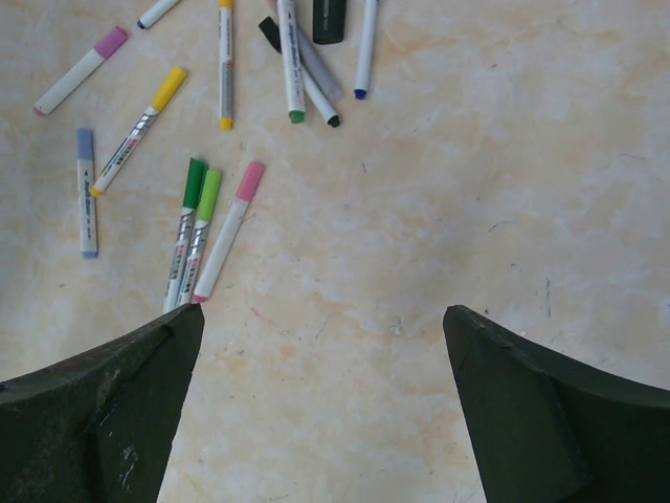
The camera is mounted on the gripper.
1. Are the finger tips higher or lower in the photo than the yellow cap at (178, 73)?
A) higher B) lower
B
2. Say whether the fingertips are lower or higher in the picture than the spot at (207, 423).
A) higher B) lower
A
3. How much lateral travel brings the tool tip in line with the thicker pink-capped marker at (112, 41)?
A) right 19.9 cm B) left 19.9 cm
B
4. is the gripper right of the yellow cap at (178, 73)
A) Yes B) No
A
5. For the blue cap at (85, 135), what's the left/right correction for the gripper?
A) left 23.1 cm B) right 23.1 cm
A
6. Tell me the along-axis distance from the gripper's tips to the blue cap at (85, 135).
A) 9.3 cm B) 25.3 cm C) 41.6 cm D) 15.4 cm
B
